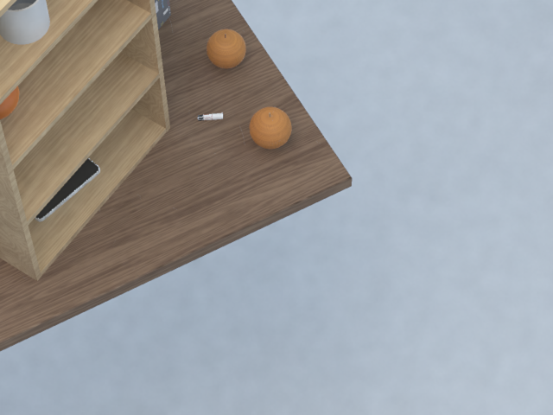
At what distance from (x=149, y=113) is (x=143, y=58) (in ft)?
0.54

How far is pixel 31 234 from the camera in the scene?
2982 mm

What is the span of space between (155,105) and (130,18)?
10.52 inches

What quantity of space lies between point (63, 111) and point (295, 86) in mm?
1614

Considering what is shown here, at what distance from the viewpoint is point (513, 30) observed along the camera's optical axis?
436.9cm

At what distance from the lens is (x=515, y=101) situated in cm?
425.5

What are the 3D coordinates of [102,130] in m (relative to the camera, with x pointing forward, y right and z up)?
(2.897, -0.284, 0.126)

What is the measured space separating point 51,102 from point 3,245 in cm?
31.2

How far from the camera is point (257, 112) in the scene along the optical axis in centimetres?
305.0

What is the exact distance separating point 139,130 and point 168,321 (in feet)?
3.11

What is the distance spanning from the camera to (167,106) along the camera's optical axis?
305.0cm

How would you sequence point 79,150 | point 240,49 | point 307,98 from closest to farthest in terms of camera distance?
point 79,150
point 240,49
point 307,98

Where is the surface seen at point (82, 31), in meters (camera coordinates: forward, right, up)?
(2.803, -0.307, 0.278)

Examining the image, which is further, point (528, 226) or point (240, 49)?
point (528, 226)

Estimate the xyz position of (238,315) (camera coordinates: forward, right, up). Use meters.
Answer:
(3.960, -0.086, -0.240)

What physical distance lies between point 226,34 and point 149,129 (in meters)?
0.22

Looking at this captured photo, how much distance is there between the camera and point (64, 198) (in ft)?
9.87

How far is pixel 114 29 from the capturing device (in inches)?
110.38

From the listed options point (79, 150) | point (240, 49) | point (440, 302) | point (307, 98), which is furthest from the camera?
point (307, 98)

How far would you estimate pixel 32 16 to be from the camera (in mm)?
2546

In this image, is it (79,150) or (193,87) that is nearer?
(79,150)

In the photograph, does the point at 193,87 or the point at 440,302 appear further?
the point at 440,302

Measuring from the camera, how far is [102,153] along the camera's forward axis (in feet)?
10.06
